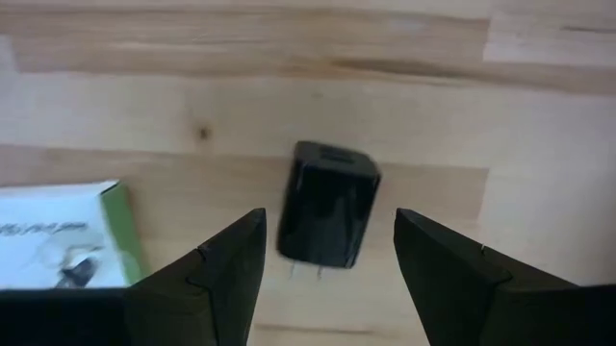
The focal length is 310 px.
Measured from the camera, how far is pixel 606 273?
14.3 cm

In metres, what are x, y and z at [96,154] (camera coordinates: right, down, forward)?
(-0.094, -0.008, 0.138)

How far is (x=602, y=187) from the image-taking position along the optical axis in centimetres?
13.2

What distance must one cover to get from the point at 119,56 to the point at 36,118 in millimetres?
50

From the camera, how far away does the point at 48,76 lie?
129 mm

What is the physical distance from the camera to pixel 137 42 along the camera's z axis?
0.403 ft

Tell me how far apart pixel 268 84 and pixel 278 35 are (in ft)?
0.062

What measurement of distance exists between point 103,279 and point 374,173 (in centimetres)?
13.1

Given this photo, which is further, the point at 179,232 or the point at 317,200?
the point at 179,232

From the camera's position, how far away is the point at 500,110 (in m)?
0.124

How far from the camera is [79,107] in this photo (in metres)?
0.132

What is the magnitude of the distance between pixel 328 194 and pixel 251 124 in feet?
0.145

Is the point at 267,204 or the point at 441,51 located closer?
the point at 441,51

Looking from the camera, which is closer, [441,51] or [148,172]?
[441,51]

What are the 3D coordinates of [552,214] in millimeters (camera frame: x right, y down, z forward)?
(109, 19, 136)

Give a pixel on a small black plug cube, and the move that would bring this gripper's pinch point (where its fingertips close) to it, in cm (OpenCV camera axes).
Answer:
(328,216), offset (-0.2, -0.1, 1.1)

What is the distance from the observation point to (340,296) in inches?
6.08

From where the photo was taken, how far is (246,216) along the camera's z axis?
0.312ft
